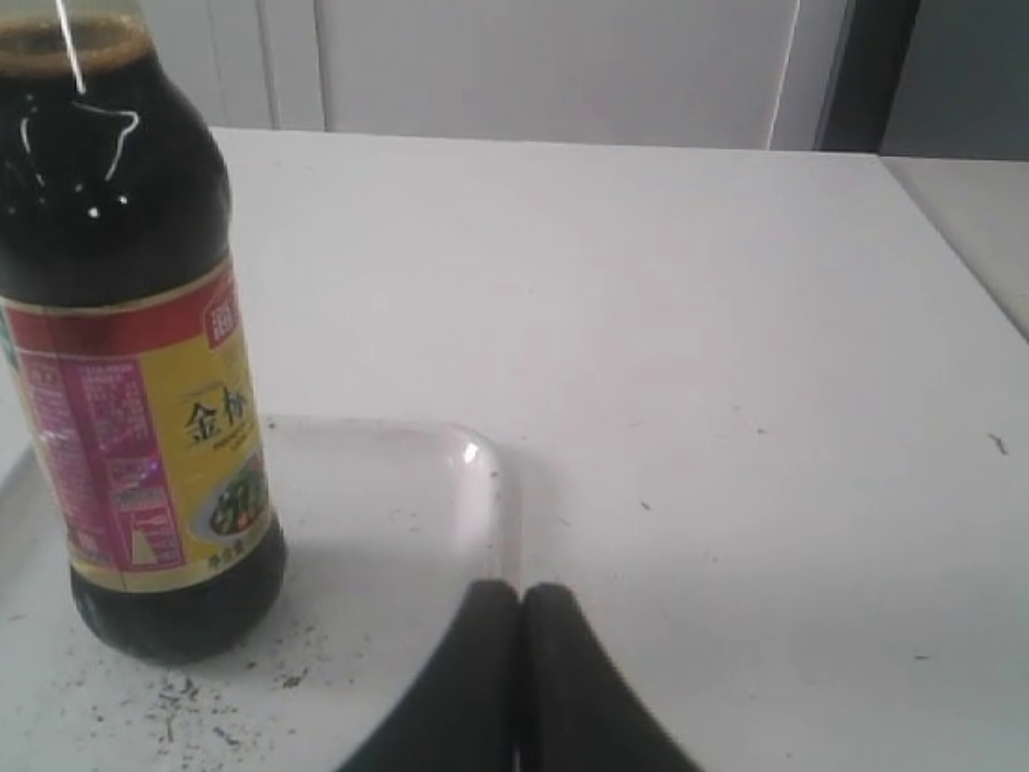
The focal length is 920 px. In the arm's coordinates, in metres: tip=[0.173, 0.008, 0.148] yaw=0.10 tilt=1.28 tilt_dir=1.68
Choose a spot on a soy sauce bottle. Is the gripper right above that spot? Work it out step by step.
Soy sauce bottle: pixel (103, 336)
Where the gripper would land: below the picture
Gap right in the picture ≈ -0.100 m
Gap up in the picture ≈ 0.116 m
Picture right, in the arm's axes = (cos(yaw), sin(yaw)) = (cos(0.10), sin(0.10)) = (0.995, 0.100)
Picture up, in the arm's axes = (-sin(yaw), cos(yaw)) = (-0.100, 0.995)
Move = gap right × picture right + gap up × picture up = -0.100 × (0.995, 0.100) + 0.116 × (-0.100, 0.995) = (-0.111, 0.105) m
Target = tip + move = (0.173, 0.008) + (-0.111, 0.105) = (0.062, 0.113) m
Distance to move = √((-0.111)² + 0.105²) = 0.153 m
Lined up (within 0.02 m)? 0.153 ≥ 0.02, so no
